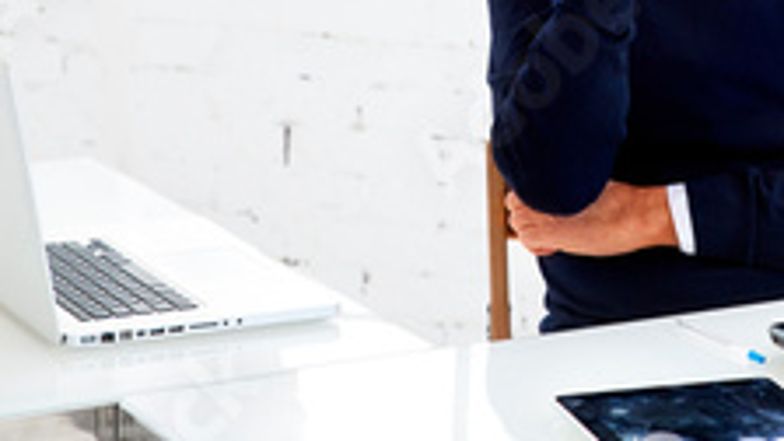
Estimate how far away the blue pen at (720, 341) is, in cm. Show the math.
Edges: (690, 319), (766, 364)
Actual span parallel to the image plane ≈ 8.1 cm
Span in pixels = √((766 − 690)² + (364 − 319)²) = 88 px
Focal length ≈ 2210 px
Depth = focal length × actual span ÷ span in pixels = 2210 × 8.1 ÷ 88 = 203.4 cm
